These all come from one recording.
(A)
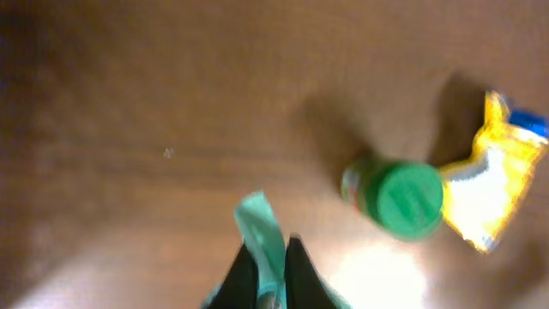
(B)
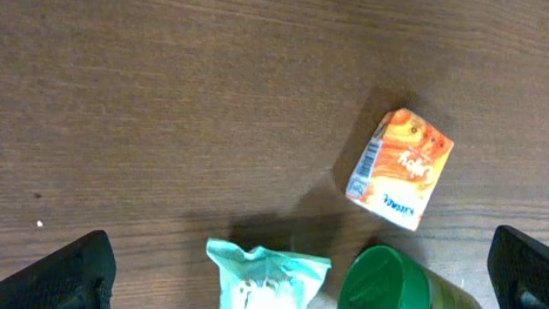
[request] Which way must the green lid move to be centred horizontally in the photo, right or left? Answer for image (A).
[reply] left
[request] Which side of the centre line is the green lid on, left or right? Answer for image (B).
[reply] right
